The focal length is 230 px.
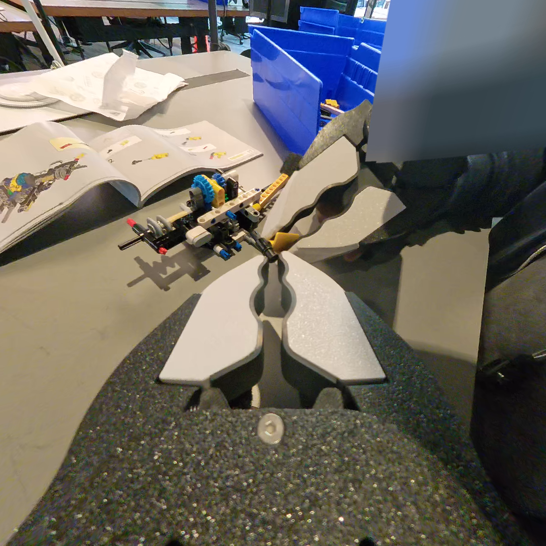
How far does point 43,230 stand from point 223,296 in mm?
222

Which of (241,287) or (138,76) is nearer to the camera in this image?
(241,287)

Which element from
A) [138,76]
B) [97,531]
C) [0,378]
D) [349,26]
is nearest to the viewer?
[97,531]

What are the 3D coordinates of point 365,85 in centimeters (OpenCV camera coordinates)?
(17.3, -35.0, 42.7)

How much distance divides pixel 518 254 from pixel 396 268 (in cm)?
12.4

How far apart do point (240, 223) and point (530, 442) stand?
261 mm

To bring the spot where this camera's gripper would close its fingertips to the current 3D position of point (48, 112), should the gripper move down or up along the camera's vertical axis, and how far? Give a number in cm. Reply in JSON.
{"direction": "up", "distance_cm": 21.4}

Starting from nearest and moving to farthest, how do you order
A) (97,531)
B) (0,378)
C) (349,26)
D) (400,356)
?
(97,531), (400,356), (0,378), (349,26)

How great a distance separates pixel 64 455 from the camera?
0.121 metres

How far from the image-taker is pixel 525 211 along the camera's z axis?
24.5 centimetres

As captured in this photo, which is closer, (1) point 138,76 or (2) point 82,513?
(2) point 82,513

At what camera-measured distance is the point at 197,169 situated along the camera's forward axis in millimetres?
264

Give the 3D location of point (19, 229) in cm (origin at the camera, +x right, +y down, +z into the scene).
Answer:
(-19.8, -3.4, 17.9)

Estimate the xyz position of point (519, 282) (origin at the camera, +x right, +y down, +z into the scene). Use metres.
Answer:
(0.226, 0.009, 0.210)

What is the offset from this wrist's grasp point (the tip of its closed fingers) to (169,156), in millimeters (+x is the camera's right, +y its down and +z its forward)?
(-121, -127, 124)

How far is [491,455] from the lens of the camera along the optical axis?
0.485ft

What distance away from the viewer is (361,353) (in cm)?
7.0

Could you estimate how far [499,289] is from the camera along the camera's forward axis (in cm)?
22.8

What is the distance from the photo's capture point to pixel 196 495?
0.134 ft

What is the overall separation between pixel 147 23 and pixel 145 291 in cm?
217.2

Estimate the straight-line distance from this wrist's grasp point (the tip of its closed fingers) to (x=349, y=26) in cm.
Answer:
92.8

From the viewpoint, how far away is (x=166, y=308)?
0.178 metres

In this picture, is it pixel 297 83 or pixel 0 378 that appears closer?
pixel 0 378

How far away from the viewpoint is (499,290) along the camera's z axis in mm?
227

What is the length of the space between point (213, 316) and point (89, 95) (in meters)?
0.460

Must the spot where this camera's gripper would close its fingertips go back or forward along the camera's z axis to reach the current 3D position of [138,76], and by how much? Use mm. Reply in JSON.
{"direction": "forward", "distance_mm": 249}

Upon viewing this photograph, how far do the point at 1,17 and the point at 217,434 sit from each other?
1831mm
